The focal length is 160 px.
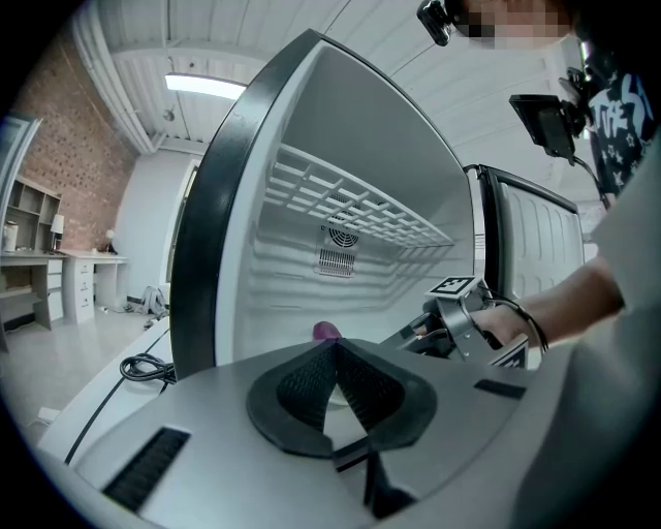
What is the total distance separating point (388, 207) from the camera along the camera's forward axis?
0.186 m

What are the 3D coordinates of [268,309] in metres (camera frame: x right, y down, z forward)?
(-0.116, 0.083, 0.265)

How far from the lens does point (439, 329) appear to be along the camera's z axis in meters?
0.173

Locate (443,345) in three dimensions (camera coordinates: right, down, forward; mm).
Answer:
(135, 100, 153)

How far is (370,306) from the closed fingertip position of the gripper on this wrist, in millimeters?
300

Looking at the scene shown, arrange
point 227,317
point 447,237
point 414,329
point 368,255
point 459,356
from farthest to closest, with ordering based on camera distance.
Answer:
point 368,255 > point 447,237 > point 414,329 > point 459,356 > point 227,317

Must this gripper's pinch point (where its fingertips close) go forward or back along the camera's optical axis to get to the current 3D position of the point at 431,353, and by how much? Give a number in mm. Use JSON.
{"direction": "forward", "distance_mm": 49}

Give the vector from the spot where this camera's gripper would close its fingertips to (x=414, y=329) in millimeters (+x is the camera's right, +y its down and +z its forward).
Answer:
(102, 34, 75)

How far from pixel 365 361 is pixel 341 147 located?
0.317 metres

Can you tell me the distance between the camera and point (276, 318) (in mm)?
272

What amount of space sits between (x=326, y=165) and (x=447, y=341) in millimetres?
233

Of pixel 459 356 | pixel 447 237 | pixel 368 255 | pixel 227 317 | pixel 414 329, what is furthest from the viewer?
pixel 368 255

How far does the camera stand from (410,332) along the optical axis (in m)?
0.181

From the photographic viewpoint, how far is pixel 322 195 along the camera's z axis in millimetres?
184

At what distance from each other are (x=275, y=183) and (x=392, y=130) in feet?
0.704

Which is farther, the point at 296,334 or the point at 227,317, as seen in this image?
the point at 296,334

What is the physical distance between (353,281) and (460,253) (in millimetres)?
245

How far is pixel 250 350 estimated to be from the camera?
240mm

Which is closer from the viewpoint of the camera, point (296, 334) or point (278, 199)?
point (278, 199)

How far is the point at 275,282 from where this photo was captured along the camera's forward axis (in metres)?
0.272

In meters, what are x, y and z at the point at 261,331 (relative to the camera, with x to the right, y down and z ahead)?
(-0.128, 0.123, 0.257)

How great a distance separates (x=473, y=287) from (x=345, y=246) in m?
0.247

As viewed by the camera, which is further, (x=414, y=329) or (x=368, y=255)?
(x=368, y=255)

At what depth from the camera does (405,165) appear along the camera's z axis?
276 millimetres

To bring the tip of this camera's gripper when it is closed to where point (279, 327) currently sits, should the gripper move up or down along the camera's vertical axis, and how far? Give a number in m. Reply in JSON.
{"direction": "down", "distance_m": 0.067}

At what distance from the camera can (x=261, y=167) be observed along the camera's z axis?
0.067 metres

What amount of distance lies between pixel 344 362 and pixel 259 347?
0.746 feet
